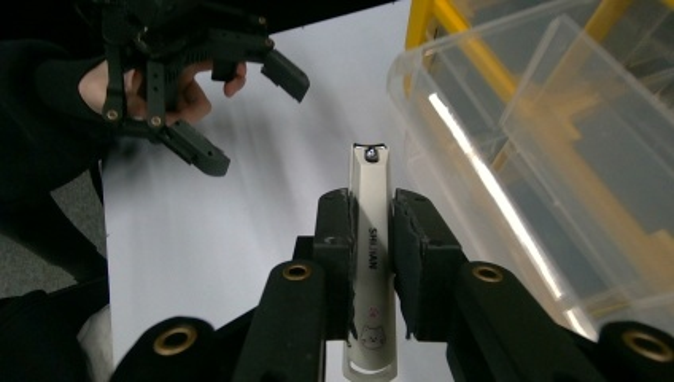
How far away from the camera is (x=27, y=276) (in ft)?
3.125

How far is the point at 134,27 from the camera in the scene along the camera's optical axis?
21.1cm

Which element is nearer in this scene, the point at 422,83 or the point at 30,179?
the point at 422,83

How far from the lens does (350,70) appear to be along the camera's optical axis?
40.1 cm

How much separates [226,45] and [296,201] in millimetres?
145

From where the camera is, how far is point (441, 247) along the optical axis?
0.069 m

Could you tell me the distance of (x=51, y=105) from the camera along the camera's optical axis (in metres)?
0.261

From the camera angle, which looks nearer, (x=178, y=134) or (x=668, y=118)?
(x=668, y=118)

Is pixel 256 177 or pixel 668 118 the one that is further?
pixel 256 177

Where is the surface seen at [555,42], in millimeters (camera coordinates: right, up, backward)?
(95, 64, -148)

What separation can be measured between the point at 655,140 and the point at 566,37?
0.173 ft

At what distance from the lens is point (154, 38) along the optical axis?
0.220 metres

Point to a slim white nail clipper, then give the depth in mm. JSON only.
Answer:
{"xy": [369, 171], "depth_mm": 87}

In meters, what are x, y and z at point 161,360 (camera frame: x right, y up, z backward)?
(-0.026, -0.025, -0.050)

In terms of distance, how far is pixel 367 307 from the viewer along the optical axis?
84 mm

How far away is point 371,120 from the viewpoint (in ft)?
1.203

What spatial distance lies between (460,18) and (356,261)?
0.778ft
